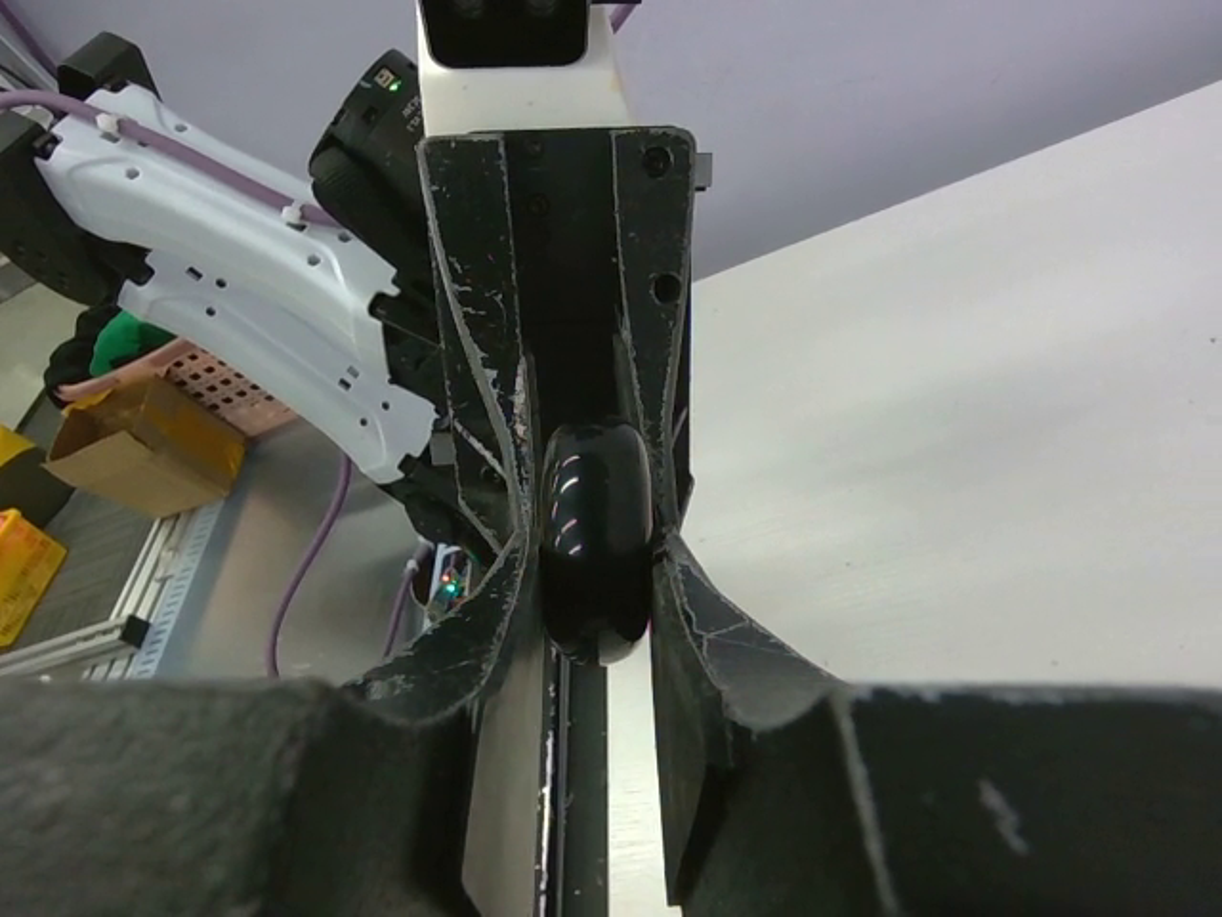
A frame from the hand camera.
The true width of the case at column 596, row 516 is 2 cm.
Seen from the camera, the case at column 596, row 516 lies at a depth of 13 cm.
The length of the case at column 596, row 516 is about 4 cm.
